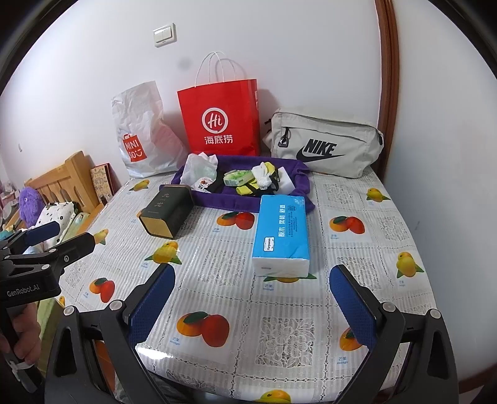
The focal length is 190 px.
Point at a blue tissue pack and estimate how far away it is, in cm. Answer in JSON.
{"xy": [280, 253], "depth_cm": 27.8}
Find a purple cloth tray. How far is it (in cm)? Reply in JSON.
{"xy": [228, 199], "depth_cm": 43.3}
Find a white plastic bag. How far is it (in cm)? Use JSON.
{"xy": [151, 149], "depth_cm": 52.4}
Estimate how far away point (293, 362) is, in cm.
19.4
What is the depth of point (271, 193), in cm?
44.3
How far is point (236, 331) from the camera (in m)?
0.240
